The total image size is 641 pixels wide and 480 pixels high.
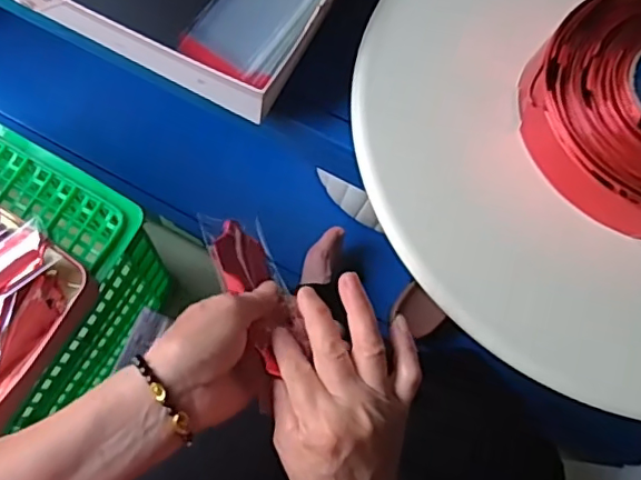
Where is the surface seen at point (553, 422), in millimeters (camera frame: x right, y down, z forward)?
(279, 223, 839)

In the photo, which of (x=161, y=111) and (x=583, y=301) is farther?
(x=161, y=111)

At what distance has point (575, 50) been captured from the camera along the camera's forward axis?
0.446 meters

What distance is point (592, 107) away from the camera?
0.435 metres

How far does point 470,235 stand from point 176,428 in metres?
0.236

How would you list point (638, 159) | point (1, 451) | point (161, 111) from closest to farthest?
point (1, 451) < point (638, 159) < point (161, 111)

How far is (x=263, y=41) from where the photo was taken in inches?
18.57

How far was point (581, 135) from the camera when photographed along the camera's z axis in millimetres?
430

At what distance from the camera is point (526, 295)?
0.451m

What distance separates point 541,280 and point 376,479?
0.593 feet

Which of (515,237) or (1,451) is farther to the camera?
(515,237)

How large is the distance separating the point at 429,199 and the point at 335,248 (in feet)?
1.533

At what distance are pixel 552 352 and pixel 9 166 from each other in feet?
1.916

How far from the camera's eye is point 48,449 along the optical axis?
31.7 cm

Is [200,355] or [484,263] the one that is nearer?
[200,355]

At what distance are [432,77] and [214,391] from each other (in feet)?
0.891

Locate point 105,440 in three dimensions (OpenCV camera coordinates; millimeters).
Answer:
(-118, 109, 329)

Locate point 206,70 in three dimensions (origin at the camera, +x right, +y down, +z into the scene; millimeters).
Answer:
(-86, -127, 447)

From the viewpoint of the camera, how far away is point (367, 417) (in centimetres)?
35.8

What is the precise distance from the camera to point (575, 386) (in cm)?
43.9

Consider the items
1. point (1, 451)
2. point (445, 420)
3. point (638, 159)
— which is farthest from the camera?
point (445, 420)

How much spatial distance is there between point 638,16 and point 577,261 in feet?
0.570

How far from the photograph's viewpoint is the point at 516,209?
454 mm
